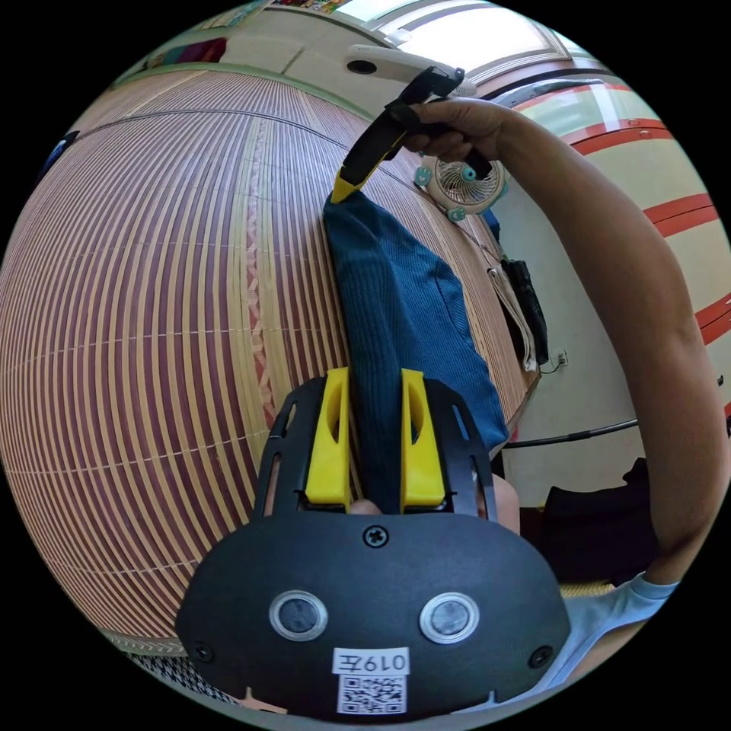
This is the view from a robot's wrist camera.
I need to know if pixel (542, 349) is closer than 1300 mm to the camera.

Yes.

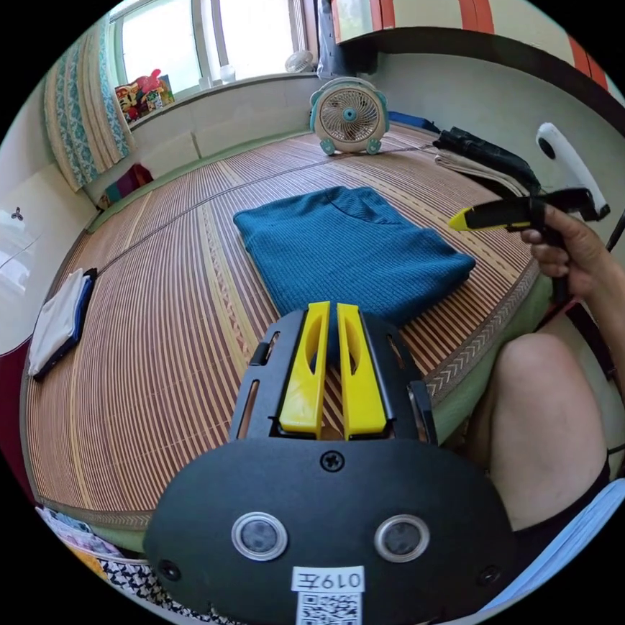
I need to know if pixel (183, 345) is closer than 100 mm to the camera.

No.

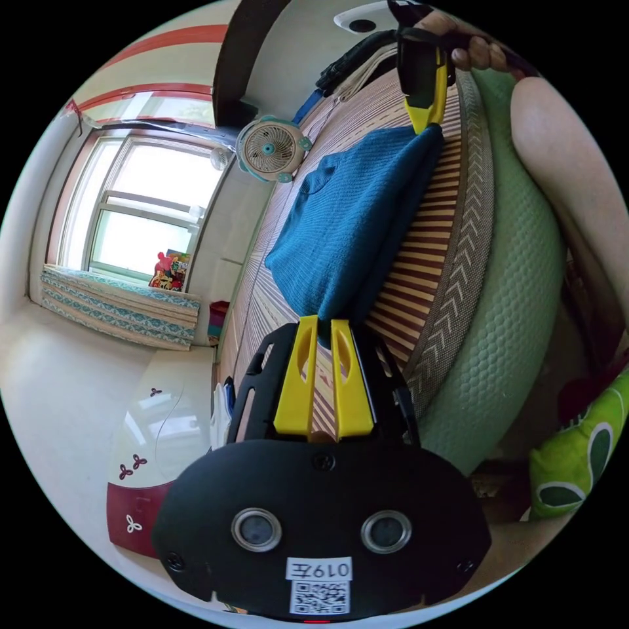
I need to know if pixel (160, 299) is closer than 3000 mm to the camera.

Yes.

